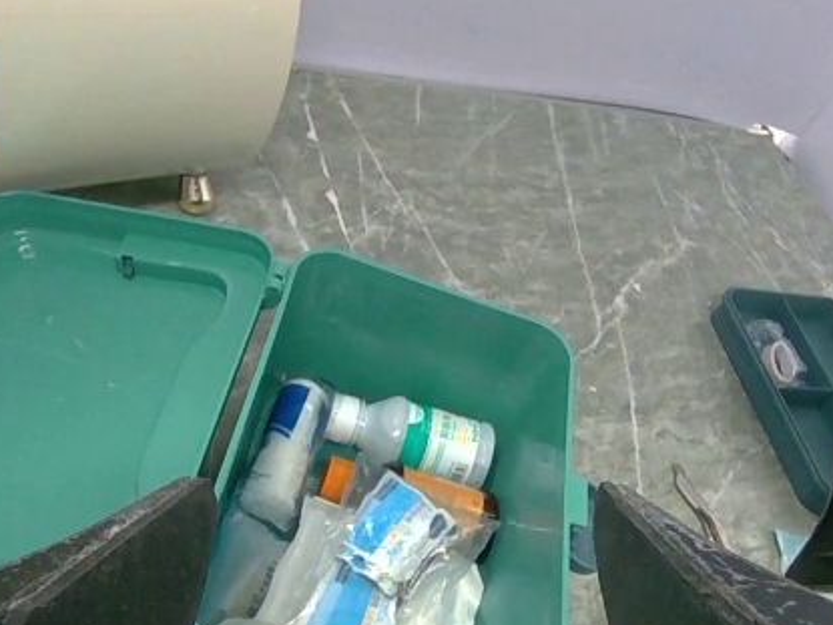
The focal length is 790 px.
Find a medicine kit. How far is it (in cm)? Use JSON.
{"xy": [45, 380], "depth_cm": 35.9}
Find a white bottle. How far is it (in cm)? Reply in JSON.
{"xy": [392, 431], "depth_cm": 45.8}
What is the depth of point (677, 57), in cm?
85.3
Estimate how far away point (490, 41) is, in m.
0.777
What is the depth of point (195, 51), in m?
0.414
